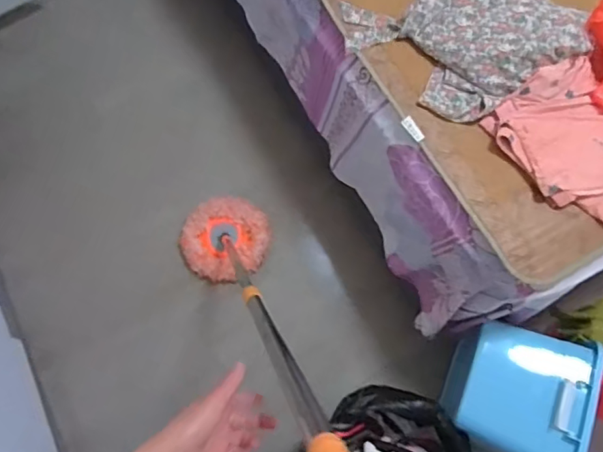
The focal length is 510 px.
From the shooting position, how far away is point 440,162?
90.8 cm

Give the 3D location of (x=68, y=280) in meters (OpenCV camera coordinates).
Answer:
(-0.644, 0.144, 1.379)

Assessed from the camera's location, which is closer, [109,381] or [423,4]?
[423,4]

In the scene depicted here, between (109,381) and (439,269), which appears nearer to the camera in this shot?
(439,269)

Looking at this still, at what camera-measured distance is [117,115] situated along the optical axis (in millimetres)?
1831

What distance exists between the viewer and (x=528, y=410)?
970mm

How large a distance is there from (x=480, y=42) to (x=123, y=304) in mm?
1108

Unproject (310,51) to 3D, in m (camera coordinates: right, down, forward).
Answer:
(0.019, -0.380, 1.068)

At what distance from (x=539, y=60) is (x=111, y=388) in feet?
4.011

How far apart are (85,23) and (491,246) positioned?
4.968 ft

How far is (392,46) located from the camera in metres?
0.939

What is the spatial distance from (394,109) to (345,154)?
0.788 feet

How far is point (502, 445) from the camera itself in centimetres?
97.8

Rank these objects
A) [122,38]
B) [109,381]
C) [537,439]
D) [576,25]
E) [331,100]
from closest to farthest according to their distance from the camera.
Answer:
[576,25], [537,439], [331,100], [109,381], [122,38]

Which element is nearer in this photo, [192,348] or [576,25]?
[576,25]

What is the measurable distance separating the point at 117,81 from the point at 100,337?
37.86 inches

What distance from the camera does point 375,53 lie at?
0.935m

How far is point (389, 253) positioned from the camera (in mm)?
1155

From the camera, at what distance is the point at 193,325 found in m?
1.332

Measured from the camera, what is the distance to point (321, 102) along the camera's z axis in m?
1.121

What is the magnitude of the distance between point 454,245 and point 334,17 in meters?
0.475

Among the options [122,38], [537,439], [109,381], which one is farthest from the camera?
[122,38]

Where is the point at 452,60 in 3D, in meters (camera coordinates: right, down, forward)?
(0.274, -0.304, 0.916)
